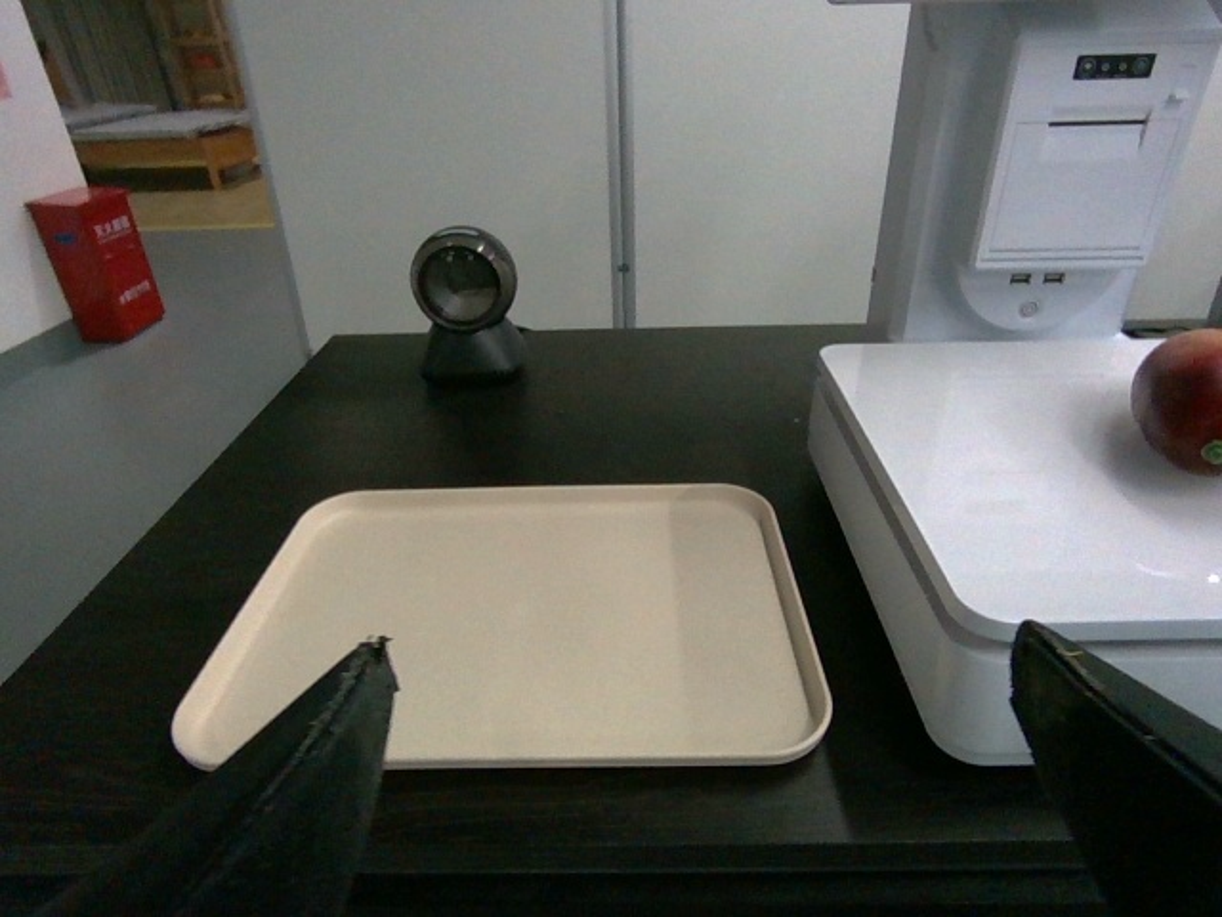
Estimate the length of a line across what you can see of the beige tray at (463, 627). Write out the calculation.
Real span ≈ 30.8 cm
Edge pixels: (230, 630), (807, 624)
Apparent span = √((807 − 230)² + (630 − 624)²) = 577 px
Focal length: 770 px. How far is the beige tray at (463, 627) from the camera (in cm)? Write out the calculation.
Distance = focal length × real span / apparent span = 770 × 30.8 / 577 = 41.1 cm
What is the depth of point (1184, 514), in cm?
34.7
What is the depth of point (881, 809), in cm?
32.2
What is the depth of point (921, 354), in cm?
51.2
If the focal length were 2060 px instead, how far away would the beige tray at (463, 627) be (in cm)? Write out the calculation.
Distance = focal length × real span / apparent span = 2060 × 30.8 / 577 = 110.0 cm
